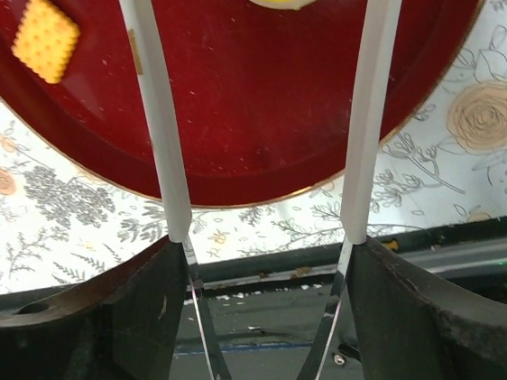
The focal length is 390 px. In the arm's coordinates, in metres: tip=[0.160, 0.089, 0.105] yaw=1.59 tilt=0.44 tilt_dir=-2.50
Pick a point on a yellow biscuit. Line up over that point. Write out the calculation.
Yellow biscuit: at (49, 32)
Going straight down, the gripper lands at: (313, 139)
Gap right in the picture ~ -0.160 m
Gap up in the picture ~ 0.058 m
Picture right, in the arm's axes = (cos(yaw), sin(yaw)) = (cos(1.59), sin(1.59)) = (-0.019, 1.000)
Picture up, in the arm's axes = (-sin(yaw), cos(yaw)) = (-1.000, -0.019)
Move = gap right * picture right + gap up * picture up = -0.160 * (-0.019, 1.000) + 0.058 * (-1.000, -0.019) = (-0.055, -0.161) m
Goal = tip + move = (0.160, 0.089) + (-0.055, -0.161) = (0.105, -0.072) m
Length of the move = sqrt((-0.055)**2 + (-0.161)**2) = 0.170 m
Lined up to begin with (within 0.02 m)? 0.170 >= 0.02, so no
